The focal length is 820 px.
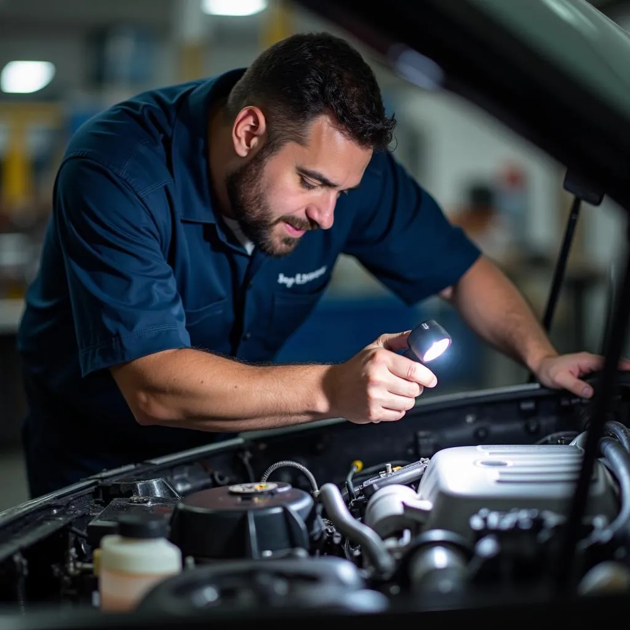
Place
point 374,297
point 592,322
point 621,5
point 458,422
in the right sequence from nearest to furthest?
1. point 458,422
2. point 621,5
3. point 374,297
4. point 592,322

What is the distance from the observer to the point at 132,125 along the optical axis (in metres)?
1.71

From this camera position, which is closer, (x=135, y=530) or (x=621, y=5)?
(x=135, y=530)

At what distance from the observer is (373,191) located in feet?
6.68

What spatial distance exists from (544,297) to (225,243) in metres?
5.95

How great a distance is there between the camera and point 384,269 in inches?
86.2

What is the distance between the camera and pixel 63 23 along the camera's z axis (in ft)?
31.6

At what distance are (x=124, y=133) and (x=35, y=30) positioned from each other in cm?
927

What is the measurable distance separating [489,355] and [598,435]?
633 cm

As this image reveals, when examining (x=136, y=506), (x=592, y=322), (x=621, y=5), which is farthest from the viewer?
(x=592, y=322)

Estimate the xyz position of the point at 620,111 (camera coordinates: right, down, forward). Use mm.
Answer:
(337, -224, 906)

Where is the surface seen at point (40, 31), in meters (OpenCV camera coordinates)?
(-3.31, -3.42, 9.92)

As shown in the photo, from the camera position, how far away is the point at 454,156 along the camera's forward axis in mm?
10109

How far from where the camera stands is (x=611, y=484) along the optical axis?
1110 millimetres

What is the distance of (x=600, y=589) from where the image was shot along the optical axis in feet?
2.74

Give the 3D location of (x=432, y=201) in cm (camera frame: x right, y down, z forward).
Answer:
(31, -30, 217)

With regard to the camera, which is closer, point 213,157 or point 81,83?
point 213,157

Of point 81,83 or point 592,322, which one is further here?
point 81,83

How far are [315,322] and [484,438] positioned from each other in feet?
15.4

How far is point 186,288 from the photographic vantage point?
5.82 feet

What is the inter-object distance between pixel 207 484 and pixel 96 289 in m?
0.43

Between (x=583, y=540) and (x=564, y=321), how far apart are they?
248 inches

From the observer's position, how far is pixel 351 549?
1.21 meters
